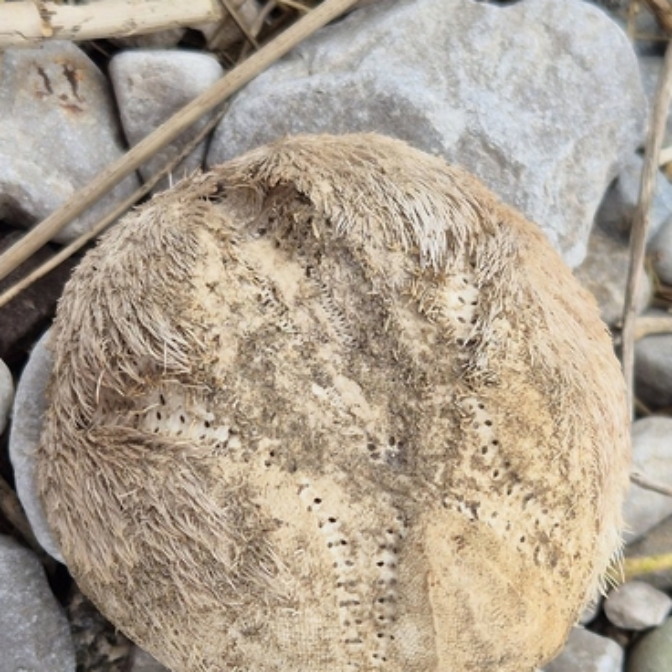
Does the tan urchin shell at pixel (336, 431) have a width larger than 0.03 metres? yep
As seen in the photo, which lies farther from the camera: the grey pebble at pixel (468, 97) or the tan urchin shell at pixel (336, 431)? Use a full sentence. Comparing the tan urchin shell at pixel (336, 431) and the grey pebble at pixel (468, 97), the more distant object is the grey pebble.
